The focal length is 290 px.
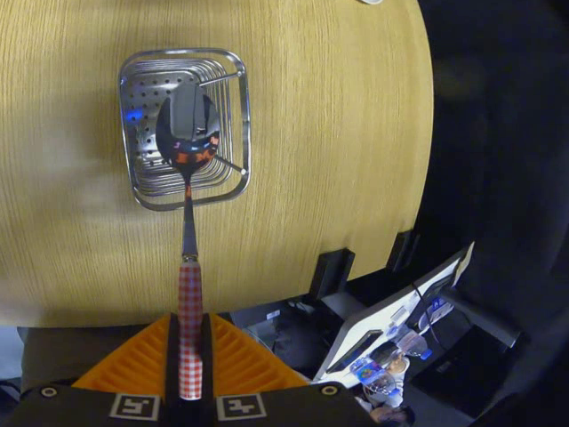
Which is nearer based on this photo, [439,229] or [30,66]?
[30,66]

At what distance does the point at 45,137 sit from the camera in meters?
0.171

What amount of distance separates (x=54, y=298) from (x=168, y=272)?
0.434ft

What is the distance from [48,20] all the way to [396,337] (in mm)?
850

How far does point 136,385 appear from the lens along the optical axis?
0.231 ft

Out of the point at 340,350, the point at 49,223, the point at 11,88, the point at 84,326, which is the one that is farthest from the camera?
the point at 340,350

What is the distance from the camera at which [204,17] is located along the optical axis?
7.88 inches

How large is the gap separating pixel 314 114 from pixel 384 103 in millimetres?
125

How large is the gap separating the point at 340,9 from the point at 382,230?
359 millimetres

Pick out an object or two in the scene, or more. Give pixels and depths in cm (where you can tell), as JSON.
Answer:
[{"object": "wire cutlery holder", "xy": [144, 131]}, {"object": "spoon", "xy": [189, 223]}, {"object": "pale wooden table", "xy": [17, 161], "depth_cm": 16.3}]

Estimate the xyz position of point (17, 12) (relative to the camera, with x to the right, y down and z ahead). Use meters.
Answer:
(-0.205, -0.204, 0.104)

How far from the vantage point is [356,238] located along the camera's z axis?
0.416m

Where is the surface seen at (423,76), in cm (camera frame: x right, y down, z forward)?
(24.6, -23.6, 38.1)

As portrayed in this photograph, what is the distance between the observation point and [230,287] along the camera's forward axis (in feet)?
1.094

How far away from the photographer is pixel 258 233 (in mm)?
320

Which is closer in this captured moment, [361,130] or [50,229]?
[50,229]

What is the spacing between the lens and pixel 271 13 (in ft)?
0.754

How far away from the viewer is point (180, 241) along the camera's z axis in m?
0.275
